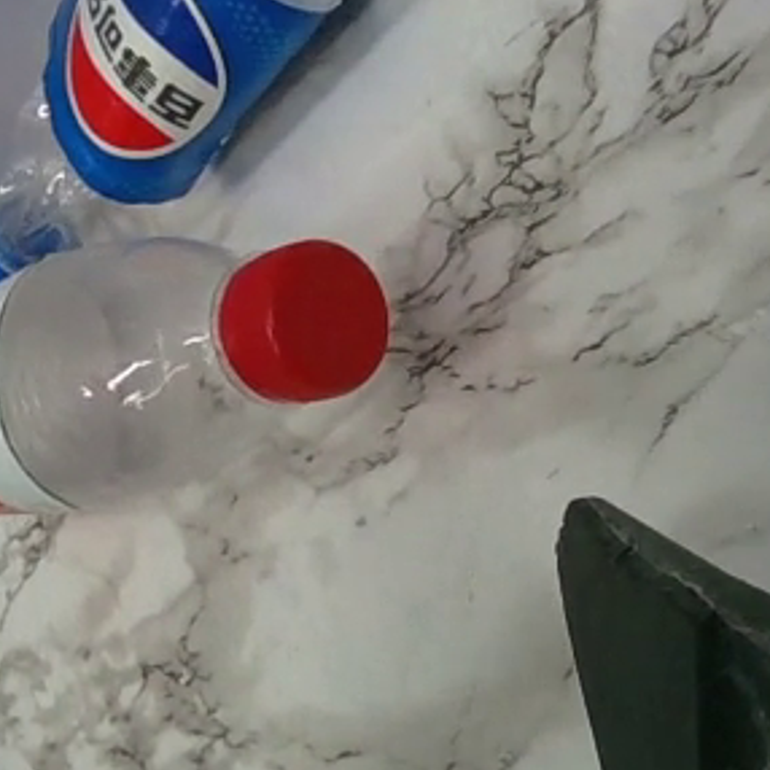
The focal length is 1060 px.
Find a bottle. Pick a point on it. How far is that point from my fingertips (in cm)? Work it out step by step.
Where the fingertips would meet: pixel (260, 528), depth ≈ 14.9 cm
Bottle: pixel (117, 370), depth ≈ 25.4 cm
Forward = object depth − fingertip depth = 25.4 − 14.9 = 10.5 cm
Right of the fingertips ≈ -3.9 cm
Down from the fingertips ≈ -2.4 cm
Distance = √(forward² + right² + down²) = √(10.5² + (-3.9)² + (-2.4)²) = 11.5 cm
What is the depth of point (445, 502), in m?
0.227
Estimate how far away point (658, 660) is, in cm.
10.8
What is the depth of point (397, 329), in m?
0.239
